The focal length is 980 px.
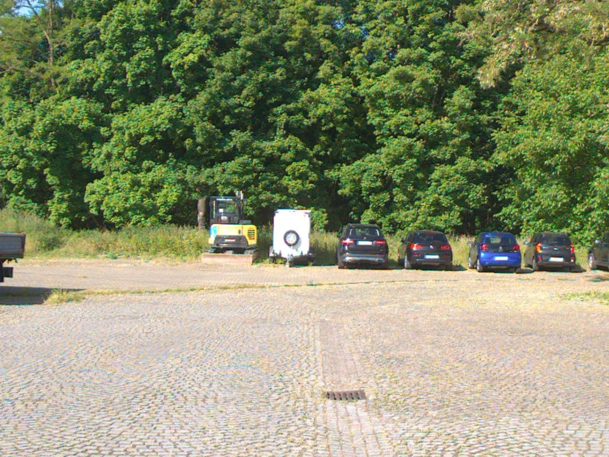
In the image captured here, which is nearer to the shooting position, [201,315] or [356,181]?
[201,315]

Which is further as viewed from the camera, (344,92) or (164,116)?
(344,92)

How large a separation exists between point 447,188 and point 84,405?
1607 inches

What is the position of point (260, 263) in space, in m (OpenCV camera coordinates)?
(-1.75, 1.33, 38.98)

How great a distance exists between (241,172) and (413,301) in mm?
26258

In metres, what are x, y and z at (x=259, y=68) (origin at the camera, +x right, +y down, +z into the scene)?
(-2.27, -7.63, 49.29)

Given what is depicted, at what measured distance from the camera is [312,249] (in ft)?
128

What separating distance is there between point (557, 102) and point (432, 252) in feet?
55.0

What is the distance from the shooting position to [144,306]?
19.8 meters

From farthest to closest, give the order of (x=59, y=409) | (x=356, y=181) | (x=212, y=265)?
(x=356, y=181)
(x=212, y=265)
(x=59, y=409)

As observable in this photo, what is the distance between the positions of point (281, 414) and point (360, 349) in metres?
4.99

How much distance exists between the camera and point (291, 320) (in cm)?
1750

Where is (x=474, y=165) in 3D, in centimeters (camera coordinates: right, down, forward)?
(842, -297, 4847)

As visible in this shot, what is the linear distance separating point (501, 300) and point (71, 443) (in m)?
16.8

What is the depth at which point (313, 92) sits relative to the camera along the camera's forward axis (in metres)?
53.7

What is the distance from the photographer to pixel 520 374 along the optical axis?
1090cm

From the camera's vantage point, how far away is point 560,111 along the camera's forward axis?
46.0 metres

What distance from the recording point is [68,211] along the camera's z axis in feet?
161

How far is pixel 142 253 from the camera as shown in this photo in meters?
41.7

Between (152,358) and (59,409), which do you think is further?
(152,358)

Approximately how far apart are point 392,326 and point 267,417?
8056 mm

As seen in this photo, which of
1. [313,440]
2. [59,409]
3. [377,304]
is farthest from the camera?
[377,304]

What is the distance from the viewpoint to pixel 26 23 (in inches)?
2312
